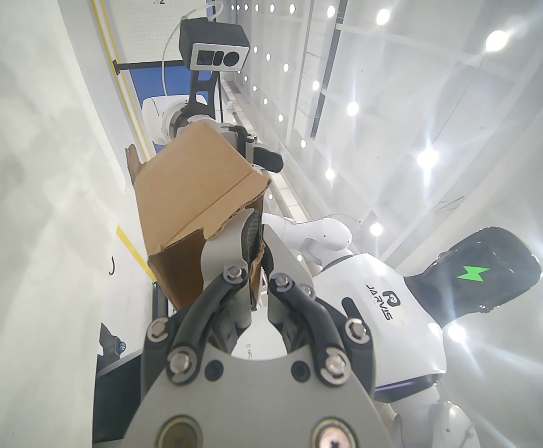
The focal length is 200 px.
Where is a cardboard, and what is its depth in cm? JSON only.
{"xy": [191, 189], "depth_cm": 12.3}
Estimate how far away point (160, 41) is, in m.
2.044
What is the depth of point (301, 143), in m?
6.313
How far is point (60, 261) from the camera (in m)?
0.260
